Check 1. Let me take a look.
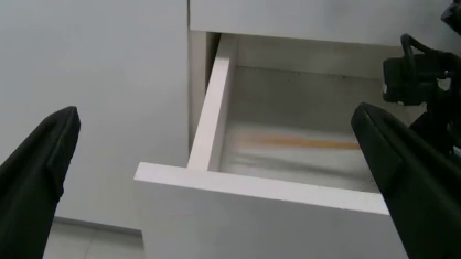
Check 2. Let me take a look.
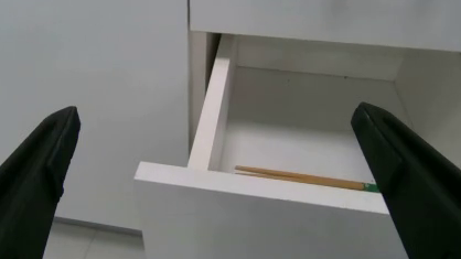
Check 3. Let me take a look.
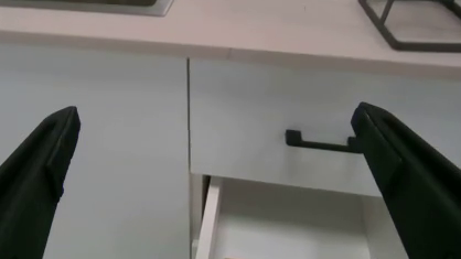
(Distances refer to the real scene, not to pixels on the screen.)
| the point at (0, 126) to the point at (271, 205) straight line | 20 inches. |
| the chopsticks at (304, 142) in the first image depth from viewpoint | 21 inches. |
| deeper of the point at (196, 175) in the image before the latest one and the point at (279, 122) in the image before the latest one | The point at (279, 122) in the image before the latest one. |
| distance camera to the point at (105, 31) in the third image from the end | 16 inches. |
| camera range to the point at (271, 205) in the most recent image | 29 inches. |
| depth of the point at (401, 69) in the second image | 25 inches. |
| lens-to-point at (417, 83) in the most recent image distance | 17 inches. |
